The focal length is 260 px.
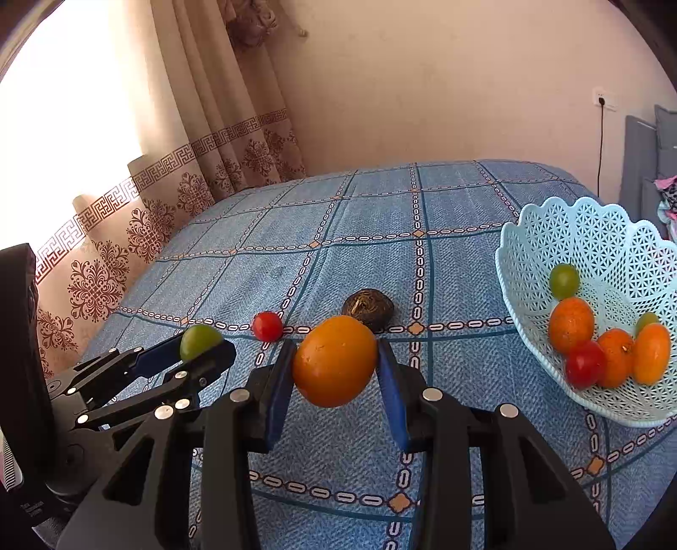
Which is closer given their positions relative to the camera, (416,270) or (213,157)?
(416,270)

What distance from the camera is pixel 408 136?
95.6 cm

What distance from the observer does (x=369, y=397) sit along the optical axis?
0.16 meters

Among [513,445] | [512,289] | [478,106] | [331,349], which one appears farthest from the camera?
[478,106]

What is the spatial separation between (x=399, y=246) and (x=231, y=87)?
793 millimetres

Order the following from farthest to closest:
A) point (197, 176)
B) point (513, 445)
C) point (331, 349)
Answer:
point (197, 176), point (331, 349), point (513, 445)

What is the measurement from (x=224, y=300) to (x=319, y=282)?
0.363ft

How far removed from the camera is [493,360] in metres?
0.15

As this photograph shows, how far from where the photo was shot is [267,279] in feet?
0.96

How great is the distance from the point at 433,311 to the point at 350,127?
3.444 feet

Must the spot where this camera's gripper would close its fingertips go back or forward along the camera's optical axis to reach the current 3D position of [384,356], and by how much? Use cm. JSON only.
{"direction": "back", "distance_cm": 2.4}

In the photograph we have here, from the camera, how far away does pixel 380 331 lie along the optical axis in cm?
20.3

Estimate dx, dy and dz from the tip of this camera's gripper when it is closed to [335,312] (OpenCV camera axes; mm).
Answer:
(-1, -7, 100)

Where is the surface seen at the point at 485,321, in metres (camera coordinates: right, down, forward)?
(0.116, 0.032, 0.176)

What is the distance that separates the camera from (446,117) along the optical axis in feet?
2.79

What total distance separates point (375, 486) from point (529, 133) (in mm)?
1275

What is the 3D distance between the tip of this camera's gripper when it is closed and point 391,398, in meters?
0.05

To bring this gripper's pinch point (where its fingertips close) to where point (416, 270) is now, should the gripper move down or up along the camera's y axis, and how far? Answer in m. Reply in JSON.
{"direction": "up", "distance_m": 0.045}

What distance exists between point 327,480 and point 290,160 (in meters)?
1.19

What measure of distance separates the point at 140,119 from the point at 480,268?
78.4 centimetres

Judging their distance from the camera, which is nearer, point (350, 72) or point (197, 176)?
point (197, 176)

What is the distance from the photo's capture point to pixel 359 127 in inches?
38.92

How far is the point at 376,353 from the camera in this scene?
113mm

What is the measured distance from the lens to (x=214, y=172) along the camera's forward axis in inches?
25.43

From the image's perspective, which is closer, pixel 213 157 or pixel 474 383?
pixel 474 383

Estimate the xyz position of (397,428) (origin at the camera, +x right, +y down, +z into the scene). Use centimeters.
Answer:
(2.0, 4.8, 7.2)

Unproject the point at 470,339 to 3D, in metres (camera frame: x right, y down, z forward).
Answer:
(0.099, 0.044, 0.171)
